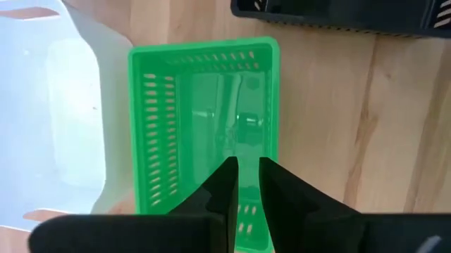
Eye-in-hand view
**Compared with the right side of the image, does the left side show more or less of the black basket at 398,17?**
less

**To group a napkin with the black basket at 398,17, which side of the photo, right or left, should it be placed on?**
right

